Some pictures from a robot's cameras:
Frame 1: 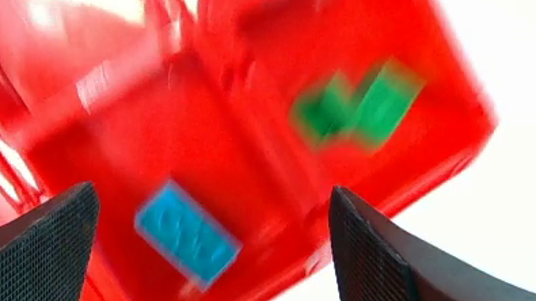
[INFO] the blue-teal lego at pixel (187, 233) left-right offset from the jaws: Left by 2.3 cm.
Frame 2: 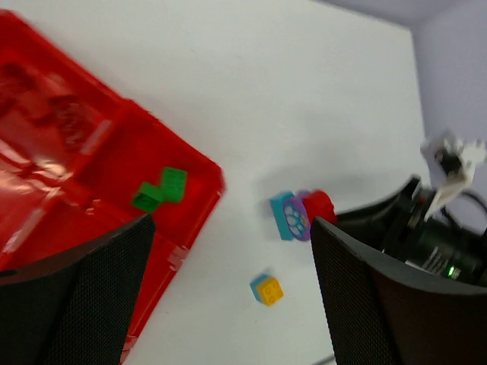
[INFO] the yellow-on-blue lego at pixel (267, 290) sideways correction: Right by 4.3 cm.
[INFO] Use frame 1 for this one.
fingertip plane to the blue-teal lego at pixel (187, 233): 8.3 cm.
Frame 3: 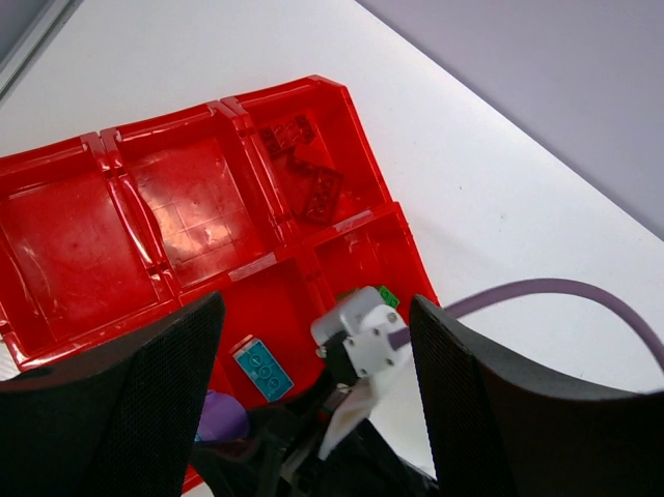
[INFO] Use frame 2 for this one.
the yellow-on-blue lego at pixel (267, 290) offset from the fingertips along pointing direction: 8.4 cm.
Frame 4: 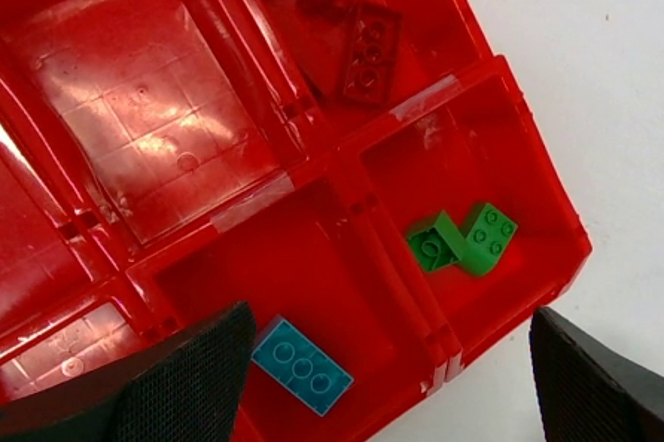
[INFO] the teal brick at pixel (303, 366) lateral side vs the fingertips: Left.
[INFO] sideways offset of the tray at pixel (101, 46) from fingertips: Left by 17.8 cm.
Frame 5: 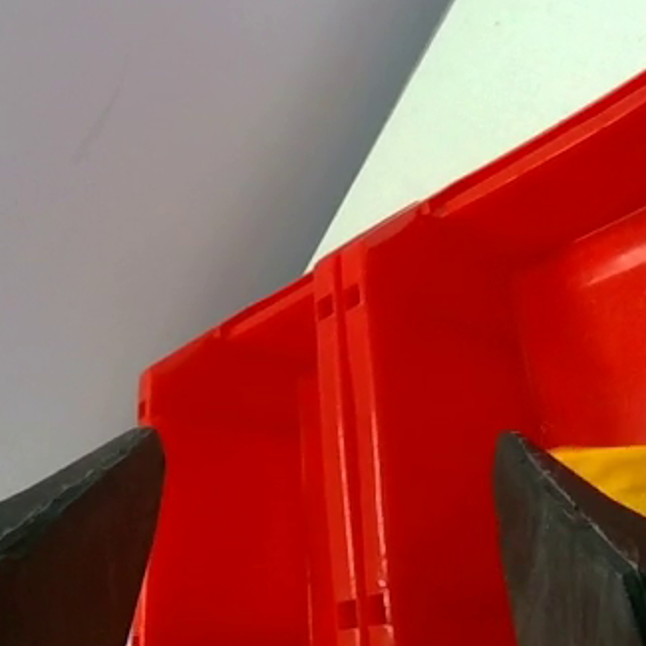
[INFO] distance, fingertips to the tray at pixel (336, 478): 6.5 cm.
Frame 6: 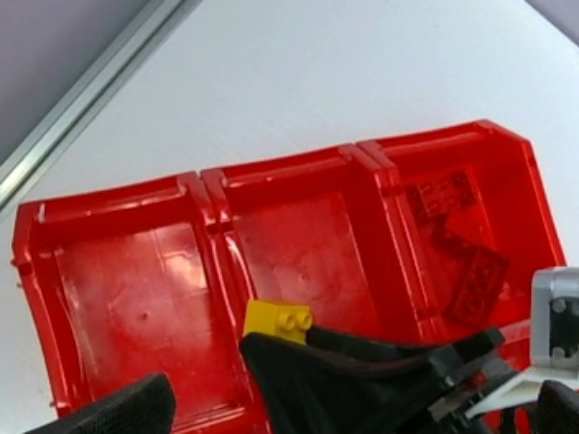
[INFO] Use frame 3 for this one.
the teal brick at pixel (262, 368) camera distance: 42.0 cm.
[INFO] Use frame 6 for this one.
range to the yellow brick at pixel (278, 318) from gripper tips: 20.6 cm.
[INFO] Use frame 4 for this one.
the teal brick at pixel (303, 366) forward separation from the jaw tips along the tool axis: 9.2 cm.
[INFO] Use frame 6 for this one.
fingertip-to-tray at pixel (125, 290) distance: 36.0 cm.
